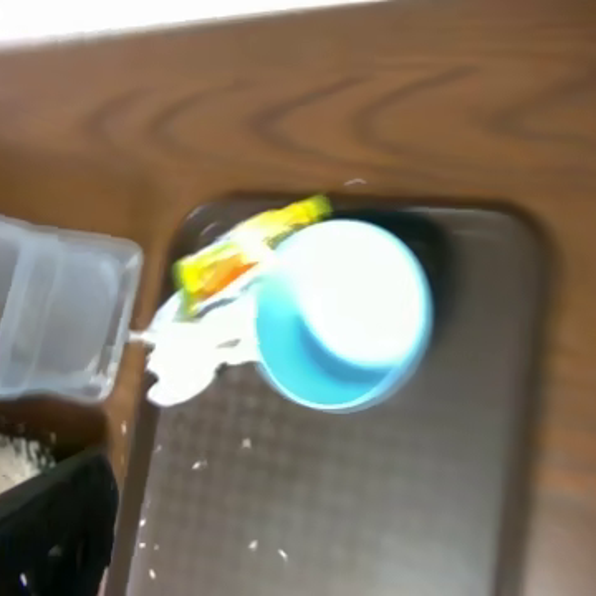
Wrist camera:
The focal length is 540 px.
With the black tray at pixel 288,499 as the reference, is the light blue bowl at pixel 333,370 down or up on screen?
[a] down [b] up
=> b
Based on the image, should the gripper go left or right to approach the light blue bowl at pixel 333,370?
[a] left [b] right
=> a
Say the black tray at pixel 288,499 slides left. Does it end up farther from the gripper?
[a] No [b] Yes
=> b
